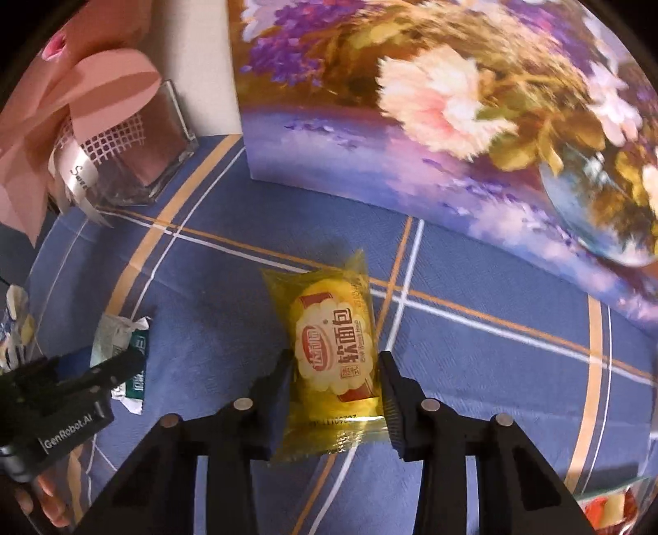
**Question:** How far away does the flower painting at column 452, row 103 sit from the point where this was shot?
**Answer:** The flower painting at column 452, row 103 sits about 10.7 cm away.

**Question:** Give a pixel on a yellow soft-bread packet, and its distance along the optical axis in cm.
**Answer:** column 333, row 350, 10.8 cm

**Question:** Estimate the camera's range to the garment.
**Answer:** I can't tell, because I don't see any garment.

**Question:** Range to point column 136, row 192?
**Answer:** Estimated at 21.5 cm.

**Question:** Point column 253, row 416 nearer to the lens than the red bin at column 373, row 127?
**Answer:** I can't answer that: there isn't a red bin in the photo.

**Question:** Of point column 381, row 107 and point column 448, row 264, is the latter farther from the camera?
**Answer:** Yes.

